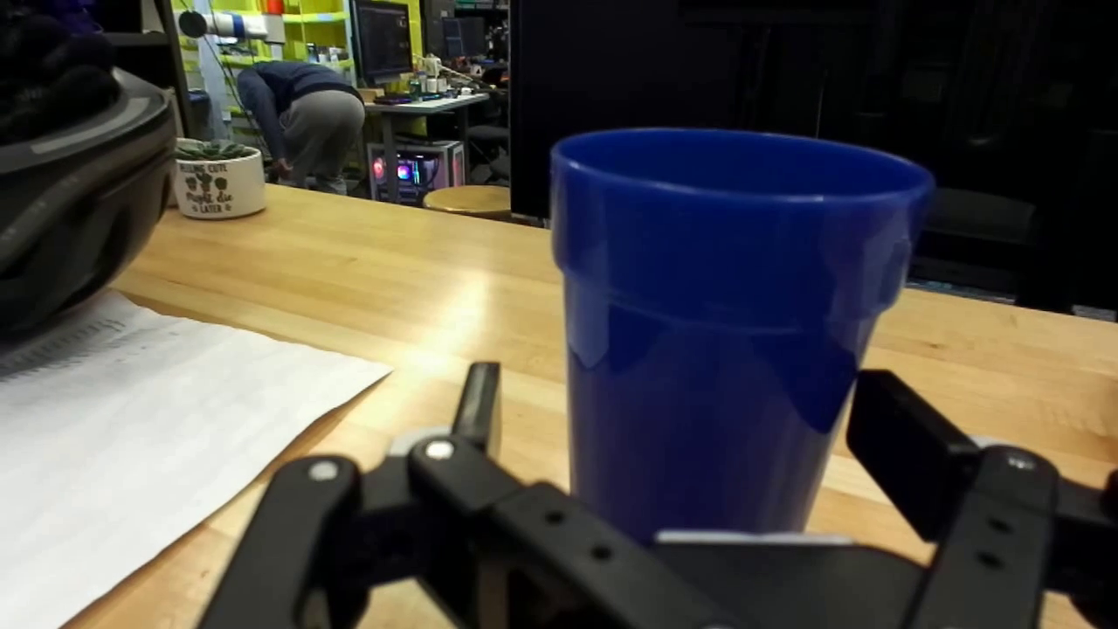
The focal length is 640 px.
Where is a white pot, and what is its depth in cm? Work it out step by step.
Pixel: (219, 186)
Edges: (215, 160), (225, 217)
Size in the image = √((225 - 215)² + (217 - 160)²) = 58 px
Actual size ≈ 5.6 cm
Depth = focal length · actual size / size in the image = 640 · 5.6 / 58 = 61.8 cm
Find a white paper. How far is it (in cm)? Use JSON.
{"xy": [157, 403], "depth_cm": 31.7}
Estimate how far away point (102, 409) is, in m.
0.310
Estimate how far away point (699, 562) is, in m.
0.089
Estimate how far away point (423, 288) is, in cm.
48.0
